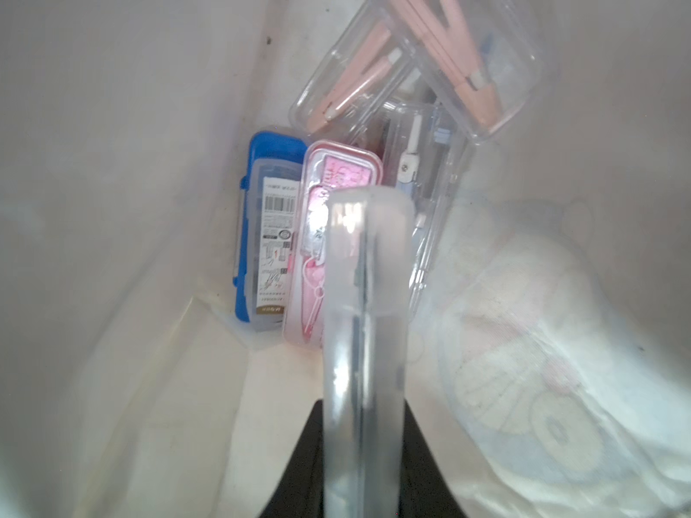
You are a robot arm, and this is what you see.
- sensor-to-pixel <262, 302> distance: 22.7 centimeters.
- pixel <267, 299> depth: 22.6 centimeters.
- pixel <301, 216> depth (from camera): 18.9 centimeters.
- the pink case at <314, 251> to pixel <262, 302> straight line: 6.4 centimeters.
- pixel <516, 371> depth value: 14.0 centimeters.
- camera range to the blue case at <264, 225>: 19.7 centimeters.
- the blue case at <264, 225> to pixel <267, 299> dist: 5.9 centimeters.
